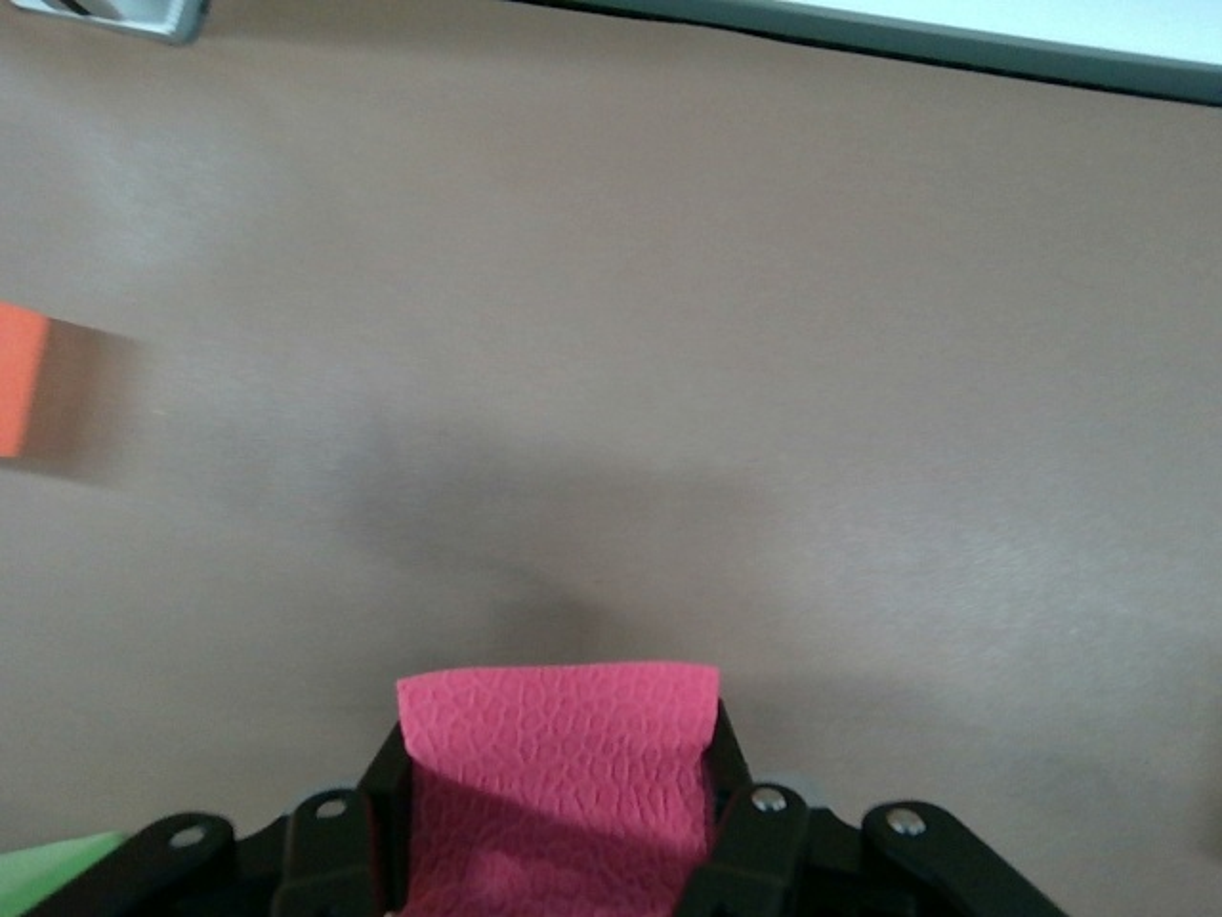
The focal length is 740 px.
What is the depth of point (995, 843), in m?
0.23
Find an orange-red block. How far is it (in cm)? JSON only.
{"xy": [18, 379], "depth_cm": 29.7}
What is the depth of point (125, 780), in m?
0.28
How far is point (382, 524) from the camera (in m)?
0.27
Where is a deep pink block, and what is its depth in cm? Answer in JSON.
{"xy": [556, 755], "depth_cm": 12.9}
